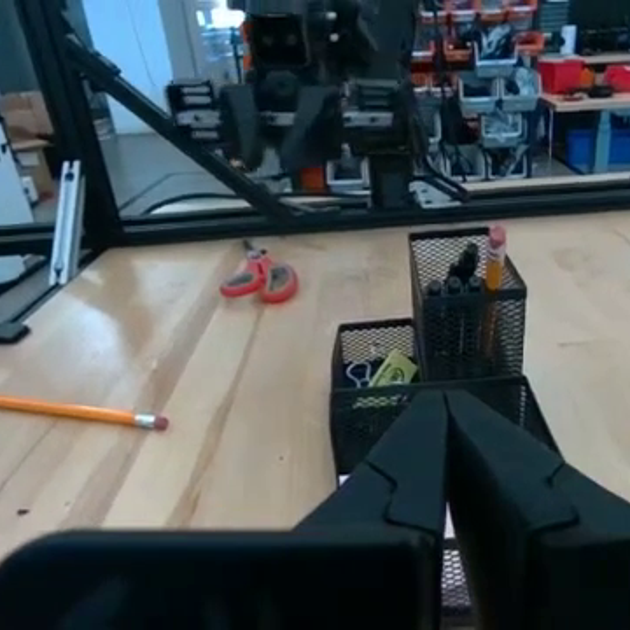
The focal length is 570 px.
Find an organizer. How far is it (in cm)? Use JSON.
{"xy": [471, 324], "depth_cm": 28.0}
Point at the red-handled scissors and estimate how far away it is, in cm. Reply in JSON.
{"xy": [268, 277], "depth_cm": 54.4}
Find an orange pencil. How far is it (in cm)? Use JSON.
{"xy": [11, 403], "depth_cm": 38.5}
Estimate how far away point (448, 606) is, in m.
0.214
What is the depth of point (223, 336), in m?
0.461
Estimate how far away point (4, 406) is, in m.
0.387
